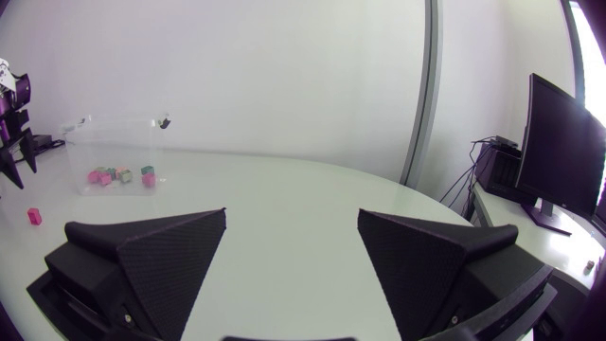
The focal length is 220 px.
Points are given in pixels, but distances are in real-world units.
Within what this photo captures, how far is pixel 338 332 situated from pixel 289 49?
79.3 cm

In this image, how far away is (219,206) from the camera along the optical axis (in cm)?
43.4

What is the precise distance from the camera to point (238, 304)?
8.59 inches

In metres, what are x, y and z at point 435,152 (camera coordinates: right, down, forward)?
(0.752, -0.036, 0.977)

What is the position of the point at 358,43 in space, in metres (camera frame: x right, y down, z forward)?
(0.250, -0.457, 0.730)

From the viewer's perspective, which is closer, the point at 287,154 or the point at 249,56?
the point at 249,56

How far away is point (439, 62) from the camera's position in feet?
1.745

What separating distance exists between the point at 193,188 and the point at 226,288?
30.8 centimetres

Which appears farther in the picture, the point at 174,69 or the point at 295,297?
the point at 174,69

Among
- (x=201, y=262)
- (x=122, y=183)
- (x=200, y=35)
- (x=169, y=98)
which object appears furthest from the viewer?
(x=169, y=98)

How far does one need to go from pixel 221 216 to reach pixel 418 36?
42.12 inches

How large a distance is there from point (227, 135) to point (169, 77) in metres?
0.324

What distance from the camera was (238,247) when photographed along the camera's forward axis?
323 mm

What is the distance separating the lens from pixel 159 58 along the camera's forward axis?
2.056ft

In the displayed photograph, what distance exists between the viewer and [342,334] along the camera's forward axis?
0.614 feet

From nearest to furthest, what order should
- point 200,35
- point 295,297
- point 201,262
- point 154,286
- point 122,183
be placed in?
point 154,286
point 201,262
point 295,297
point 122,183
point 200,35

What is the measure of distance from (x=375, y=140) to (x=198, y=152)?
714 mm

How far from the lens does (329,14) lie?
677 millimetres

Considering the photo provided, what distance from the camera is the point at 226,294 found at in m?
0.231

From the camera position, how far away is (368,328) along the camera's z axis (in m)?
0.194

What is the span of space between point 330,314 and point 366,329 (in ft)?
0.171

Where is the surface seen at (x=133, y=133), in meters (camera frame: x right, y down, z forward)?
(-0.330, -0.054, 0.348)

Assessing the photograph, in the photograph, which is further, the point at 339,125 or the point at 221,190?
the point at 339,125
